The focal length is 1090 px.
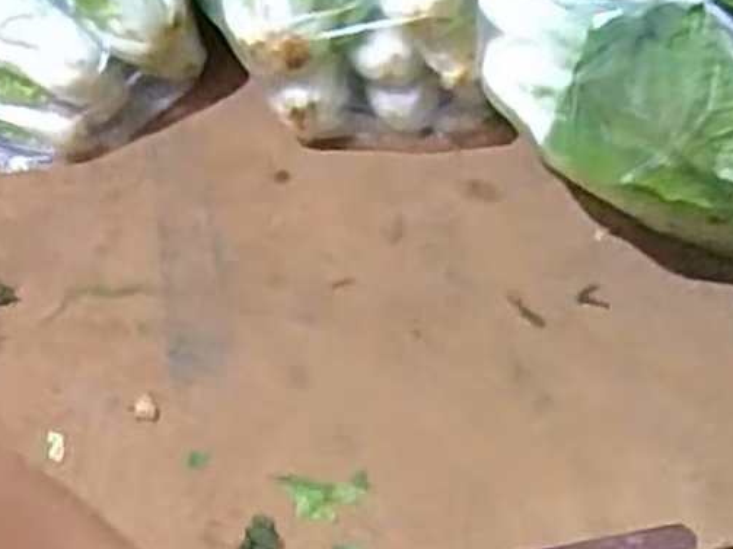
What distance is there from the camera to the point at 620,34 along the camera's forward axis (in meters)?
0.766

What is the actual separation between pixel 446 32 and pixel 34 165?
38.6cm

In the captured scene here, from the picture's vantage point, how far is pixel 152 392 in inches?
31.26

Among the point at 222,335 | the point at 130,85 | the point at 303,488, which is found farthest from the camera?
the point at 130,85

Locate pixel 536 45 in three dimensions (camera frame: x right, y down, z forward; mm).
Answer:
(129, -174, 835)

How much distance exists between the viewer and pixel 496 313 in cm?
83.5

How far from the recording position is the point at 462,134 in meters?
0.957

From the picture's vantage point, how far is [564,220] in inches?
35.93

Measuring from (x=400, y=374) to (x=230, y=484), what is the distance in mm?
145

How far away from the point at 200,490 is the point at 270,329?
0.129 m

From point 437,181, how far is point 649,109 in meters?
0.231

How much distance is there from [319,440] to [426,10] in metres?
0.373

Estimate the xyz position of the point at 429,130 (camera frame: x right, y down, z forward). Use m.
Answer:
(0.054, -0.126, 0.958)

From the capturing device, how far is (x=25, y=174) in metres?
0.964

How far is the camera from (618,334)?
83.1 cm

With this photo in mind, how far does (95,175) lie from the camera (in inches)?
37.11

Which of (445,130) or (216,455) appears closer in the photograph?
(216,455)

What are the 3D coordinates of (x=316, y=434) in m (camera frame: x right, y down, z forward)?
(-0.036, 0.113, 0.782)

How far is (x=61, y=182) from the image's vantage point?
950 mm

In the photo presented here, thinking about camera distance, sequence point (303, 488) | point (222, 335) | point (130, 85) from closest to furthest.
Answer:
point (303, 488) → point (222, 335) → point (130, 85)

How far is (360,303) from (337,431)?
0.345 ft

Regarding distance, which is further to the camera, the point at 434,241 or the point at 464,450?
the point at 434,241

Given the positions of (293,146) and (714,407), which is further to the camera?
(293,146)
